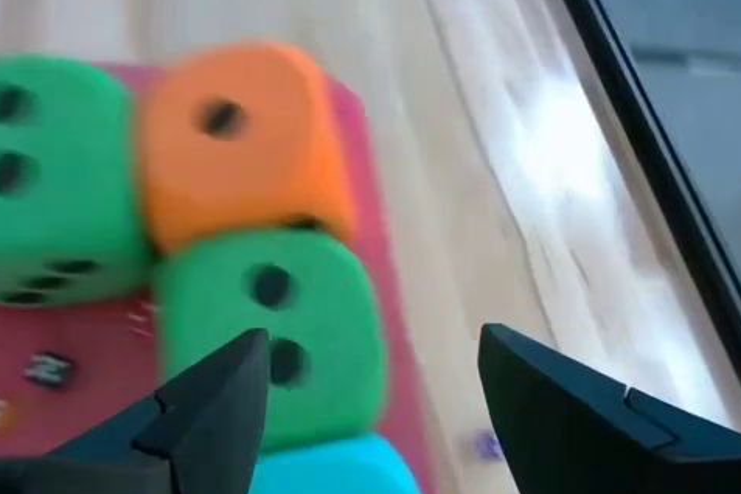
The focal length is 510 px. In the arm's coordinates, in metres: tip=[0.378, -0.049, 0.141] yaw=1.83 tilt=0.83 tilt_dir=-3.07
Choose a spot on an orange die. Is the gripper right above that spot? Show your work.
Orange die: at (241, 145)
Going straight down, the gripper lands at: (326, 413)
Offset right in the image ≈ -0.037 m
Offset up in the image ≈ 0.094 m
Image right, in the arm's axes = (cos(yaw), sin(yaw)) = (cos(1.83), sin(1.83)) = (-0.256, 0.967)
Image up, in the arm's axes = (-sin(yaw), cos(yaw)) = (-0.967, -0.256)
Move = offset right × image right + offset up × image up = -0.037 × (-0.256, 0.967) + 0.094 × (-0.967, -0.256) = (-0.081, -0.060) m
New position = tip + move = (0.378, -0.049) + (-0.081, -0.060) = (0.297, -0.109) m
Distance to move = √((-0.081)² + (-0.060)²) = 0.101 m
Lined up (within 0.02 m)? 0.101 ≥ 0.02, so no
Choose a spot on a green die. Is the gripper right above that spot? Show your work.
Green die: at (14, 215)
Going straight down, the gripper lands at: (326, 413)
Offset right in the image ≈ -0.109 m
Offset up in the image ≈ 0.059 m
Image right, in the arm's axes = (cos(yaw), sin(yaw)) = (cos(1.83), sin(1.83)) = (-0.256, 0.967)
Image up, in the arm's axes = (-sin(yaw), cos(yaw)) = (-0.967, -0.256)
Move = offset right × image right + offset up × image up = -0.109 × (-0.256, 0.967) + 0.059 × (-0.967, -0.256) = (-0.029, -0.121) m
New position = tip + move = (0.378, -0.049) + (-0.029, -0.121) = (0.349, -0.170) m
Distance to move = √((-0.029)² + (-0.121)²) = 0.124 m
Lined up (within 0.02 m)? 0.124 ≥ 0.02, so no
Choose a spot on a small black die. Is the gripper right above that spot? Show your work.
Small black die: at (48, 372)
Going straight down, the gripper lands at: (326, 413)
Offset right in the image ≈ -0.111 m
Offset up in the image ≈ 0.024 m
Image right, in the arm's axes = (cos(yaw), sin(yaw)) = (cos(1.83), sin(1.83)) = (-0.256, 0.967)
Image up, in the arm's axes = (-sin(yaw), cos(yaw)) = (-0.967, -0.256)
Move = offset right × image right + offset up × image up = -0.111 × (-0.256, 0.967) + 0.024 × (-0.967, -0.256) = (0.005, -0.113) m
New position = tip + move = (0.378, -0.049) + (0.005, -0.113) = (0.383, -0.162) m
Distance to move = √(0.005² + (-0.113)²) = 0.113 m
Lined up (within 0.02 m)? 0.113 ≥ 0.02, so no
